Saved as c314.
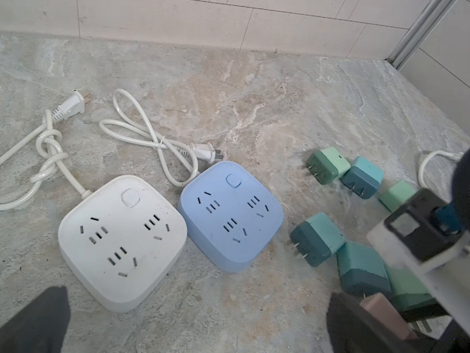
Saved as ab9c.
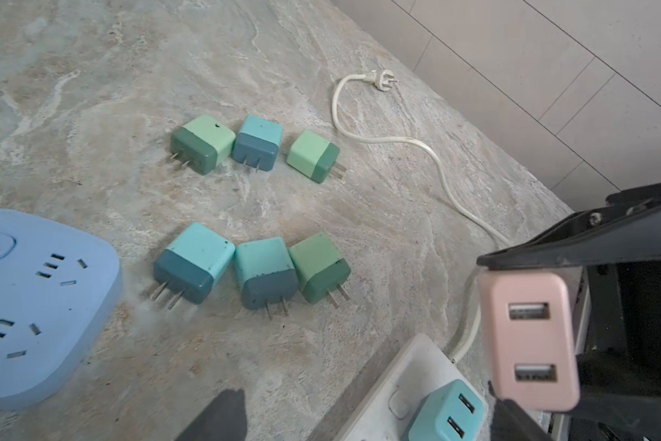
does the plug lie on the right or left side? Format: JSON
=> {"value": "right"}
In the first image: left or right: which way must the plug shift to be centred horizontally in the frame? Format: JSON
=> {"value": "right"}
